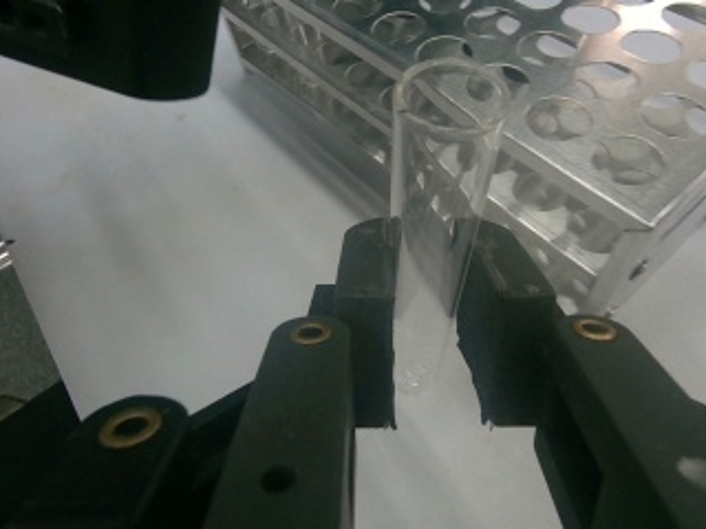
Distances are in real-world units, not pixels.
How far is the spot at (532, 150) to the spot at (537, 54)? -> 4.3 cm.
From this vantage point, how far off is the spot at (473, 355)? -> 8.9 cm.
How far away does the spot at (78, 232) sit from the point where this was shot? -> 23.5 cm.
How far off is the spot at (91, 378) from whoever took this picture? -> 19.1 cm.
Can you tell how far the spot at (265, 124) is from the camera? -> 25.9 cm.
Give an estimate of the distance between the spot at (91, 378) and the spot at (265, 124). -> 14.7 cm.
Farther one, the spot at (532, 150) or the spot at (537, 54)? -> The spot at (537, 54).
How far is the spot at (433, 201) from where the picture was taken? -> 7.3 cm.
